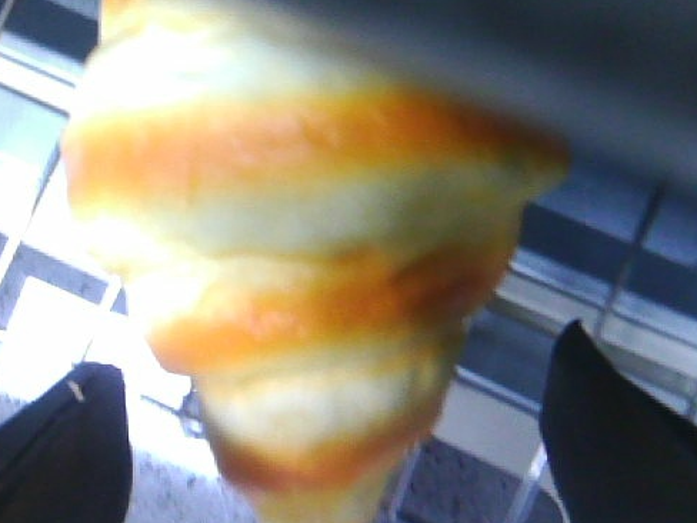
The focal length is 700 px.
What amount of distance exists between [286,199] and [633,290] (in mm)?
117

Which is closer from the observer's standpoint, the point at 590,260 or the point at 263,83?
the point at 263,83

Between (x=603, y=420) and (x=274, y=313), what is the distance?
0.153 ft

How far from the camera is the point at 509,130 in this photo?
11.0cm

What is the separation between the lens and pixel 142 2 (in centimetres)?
10.5

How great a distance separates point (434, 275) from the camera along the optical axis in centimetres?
10.8

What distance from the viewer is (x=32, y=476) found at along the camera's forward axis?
0.274ft

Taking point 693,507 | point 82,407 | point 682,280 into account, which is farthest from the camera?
point 682,280

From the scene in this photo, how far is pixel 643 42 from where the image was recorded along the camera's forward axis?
4.08 inches

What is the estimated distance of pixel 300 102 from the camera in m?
0.10

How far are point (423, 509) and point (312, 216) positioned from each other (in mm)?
143

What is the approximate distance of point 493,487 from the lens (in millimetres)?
216

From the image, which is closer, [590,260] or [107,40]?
[107,40]

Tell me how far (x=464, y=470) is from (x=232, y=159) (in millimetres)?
149

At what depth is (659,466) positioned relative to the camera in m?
0.08

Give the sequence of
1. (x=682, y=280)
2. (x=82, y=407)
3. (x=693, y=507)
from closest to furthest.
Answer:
1. (x=693, y=507)
2. (x=82, y=407)
3. (x=682, y=280)

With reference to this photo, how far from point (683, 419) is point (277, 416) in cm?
5.7

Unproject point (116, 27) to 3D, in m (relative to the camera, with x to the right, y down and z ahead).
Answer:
(-0.037, -0.037, 0.108)

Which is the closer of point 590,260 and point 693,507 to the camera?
point 693,507

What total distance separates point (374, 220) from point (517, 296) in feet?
0.30

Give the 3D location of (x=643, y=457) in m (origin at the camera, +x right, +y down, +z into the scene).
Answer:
(0.035, 0.023, 0.087)

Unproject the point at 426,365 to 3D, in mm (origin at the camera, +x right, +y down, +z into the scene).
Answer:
(12, 16, 111)

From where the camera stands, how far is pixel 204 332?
108mm
